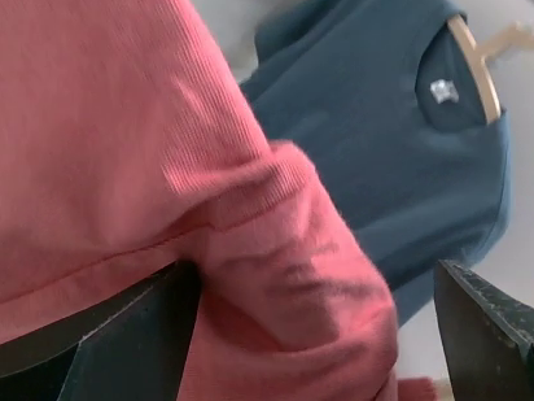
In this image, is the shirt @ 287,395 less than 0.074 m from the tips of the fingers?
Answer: yes
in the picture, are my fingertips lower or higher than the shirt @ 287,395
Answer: higher
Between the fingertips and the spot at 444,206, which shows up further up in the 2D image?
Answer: the spot at 444,206
